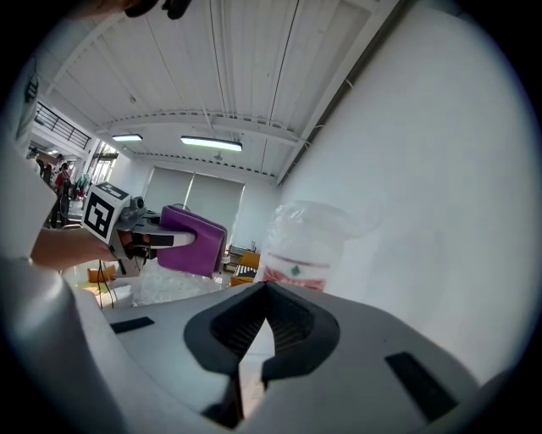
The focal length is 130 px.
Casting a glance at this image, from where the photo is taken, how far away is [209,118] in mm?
1647

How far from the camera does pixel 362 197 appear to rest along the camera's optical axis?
0.661m

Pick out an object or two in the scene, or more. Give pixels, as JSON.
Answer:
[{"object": "clear plastic bottle", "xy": [305, 237]}]

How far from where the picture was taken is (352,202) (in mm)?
740

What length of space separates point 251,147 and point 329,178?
6.764 feet

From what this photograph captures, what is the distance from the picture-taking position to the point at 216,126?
5.763 feet

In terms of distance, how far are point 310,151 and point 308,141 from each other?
0.184 m

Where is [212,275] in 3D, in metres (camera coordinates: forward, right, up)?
(0.228, -0.110, -0.114)

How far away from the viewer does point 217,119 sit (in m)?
1.712

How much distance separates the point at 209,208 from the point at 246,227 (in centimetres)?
123.6

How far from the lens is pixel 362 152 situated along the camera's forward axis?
2.266 feet

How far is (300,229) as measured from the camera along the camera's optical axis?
34.9 cm

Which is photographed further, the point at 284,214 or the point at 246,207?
the point at 246,207

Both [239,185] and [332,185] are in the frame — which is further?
[239,185]

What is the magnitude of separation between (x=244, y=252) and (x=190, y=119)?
9.525 feet

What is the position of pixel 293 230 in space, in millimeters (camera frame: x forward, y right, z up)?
(357, 69, -38)

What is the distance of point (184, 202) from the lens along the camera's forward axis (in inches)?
135.76
